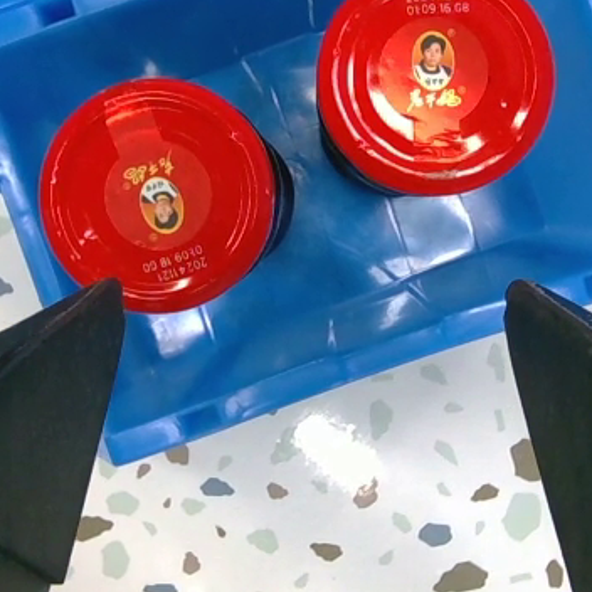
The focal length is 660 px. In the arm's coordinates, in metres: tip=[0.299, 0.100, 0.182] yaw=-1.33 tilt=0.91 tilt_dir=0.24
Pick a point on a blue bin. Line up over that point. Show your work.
Blue bin: at (375, 283)
Where the gripper would land: (318, 266)
Gap right in the image ≈ 0.028 m
Gap up in the image ≈ -0.008 m
Image right, in the arm's axes = (cos(yaw), sin(yaw)) = (cos(-1.33), sin(-1.33)) = (0.238, -0.971)
Image up, in the arm's axes = (-sin(yaw), cos(yaw)) = (0.971, 0.238)
Move = gap right × image right + gap up × image up = 0.028 × (0.238, -0.971) + (-0.008) × (0.971, 0.238) = (-0.001, -0.029) m
New position = tip + move = (0.299, 0.100) + (-0.001, -0.029) = (0.298, 0.071) m
Distance to move = √((-0.001)² + (-0.029)²) = 0.029 m
Lined up before moving (within 0.02 m)? 0.029 ≥ 0.02, so no
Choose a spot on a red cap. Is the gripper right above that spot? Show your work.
Red cap: at (434, 68)
Where the gripper would land: (318, 266)
Gap right in the image ≈ 0.033 m
Gap up in the image ≈ 0.060 m
Image right, in the arm's axes = (cos(yaw), sin(yaw)) = (cos(-1.33), sin(-1.33)) = (0.238, -0.971)
Image up, in the arm's axes = (-sin(yaw), cos(yaw)) = (0.971, 0.238)
Move = gap right × image right + gap up × image up = 0.033 × (0.238, -0.971) + 0.060 × (0.971, 0.238) = (0.066, -0.018) m
New position = tip + move = (0.299, 0.100) + (0.066, -0.018) = (0.365, 0.082) m
Distance to move = √(0.066² + (-0.018)²) = 0.068 m
Lined up (within 0.02 m)? 0.068 ≥ 0.02, so no
